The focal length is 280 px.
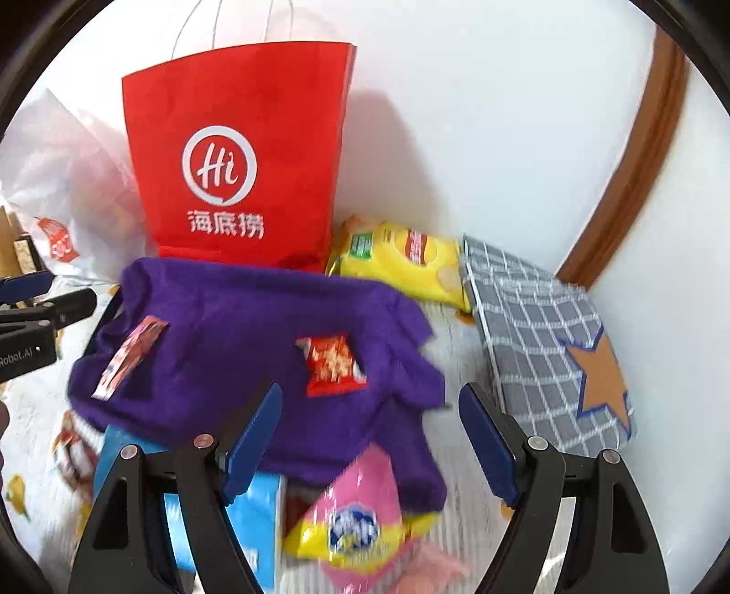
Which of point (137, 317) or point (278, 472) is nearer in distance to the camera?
point (278, 472)

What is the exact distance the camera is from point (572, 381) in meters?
0.291

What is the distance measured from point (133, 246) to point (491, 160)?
0.499m

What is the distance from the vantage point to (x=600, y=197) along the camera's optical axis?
0.344 metres

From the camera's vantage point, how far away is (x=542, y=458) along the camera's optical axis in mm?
60

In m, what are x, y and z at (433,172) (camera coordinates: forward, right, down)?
(0.345, 0.085, -0.189)

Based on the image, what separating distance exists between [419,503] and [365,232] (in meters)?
0.303

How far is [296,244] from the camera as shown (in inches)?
10.82

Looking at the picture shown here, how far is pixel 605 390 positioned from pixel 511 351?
0.191 meters

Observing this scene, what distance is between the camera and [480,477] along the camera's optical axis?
8.65 inches

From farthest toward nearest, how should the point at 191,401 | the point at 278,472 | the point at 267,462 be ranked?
the point at 191,401, the point at 267,462, the point at 278,472

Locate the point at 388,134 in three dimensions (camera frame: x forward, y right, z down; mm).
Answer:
(304, 22, -223)

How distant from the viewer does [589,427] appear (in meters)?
0.242

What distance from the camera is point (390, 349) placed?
25.6 centimetres

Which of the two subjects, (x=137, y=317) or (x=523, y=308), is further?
(x=523, y=308)

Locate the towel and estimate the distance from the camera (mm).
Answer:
(228,320), 280 mm

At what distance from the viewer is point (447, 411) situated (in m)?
0.260

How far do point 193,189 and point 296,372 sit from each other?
21.2 cm
